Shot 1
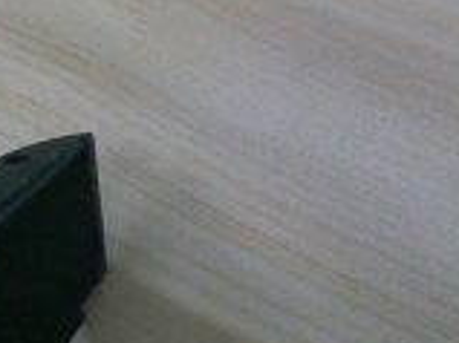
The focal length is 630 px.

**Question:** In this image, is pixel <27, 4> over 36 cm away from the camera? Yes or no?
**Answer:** no

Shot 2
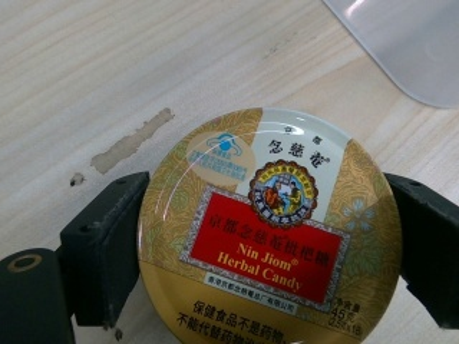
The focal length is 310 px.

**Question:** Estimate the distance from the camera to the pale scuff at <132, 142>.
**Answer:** 12.9 cm

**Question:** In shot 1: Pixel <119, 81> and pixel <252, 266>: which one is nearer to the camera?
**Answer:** pixel <252, 266>

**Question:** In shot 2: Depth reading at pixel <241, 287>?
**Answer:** 7.4 cm

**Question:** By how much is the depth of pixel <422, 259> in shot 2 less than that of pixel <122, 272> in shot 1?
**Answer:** 7.0 cm

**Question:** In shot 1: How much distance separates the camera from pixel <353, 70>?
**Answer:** 14.9 cm

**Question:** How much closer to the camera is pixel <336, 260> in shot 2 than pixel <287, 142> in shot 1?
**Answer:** 7.3 cm

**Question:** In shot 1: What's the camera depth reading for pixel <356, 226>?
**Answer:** 13.8 cm

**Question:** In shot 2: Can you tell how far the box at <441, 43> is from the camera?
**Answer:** 14.5 cm

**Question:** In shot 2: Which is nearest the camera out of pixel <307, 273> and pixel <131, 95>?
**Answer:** pixel <307, 273>

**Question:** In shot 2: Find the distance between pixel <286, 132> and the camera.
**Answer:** 7.7 cm

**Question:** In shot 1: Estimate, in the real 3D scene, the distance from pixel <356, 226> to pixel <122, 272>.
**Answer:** 5.2 cm

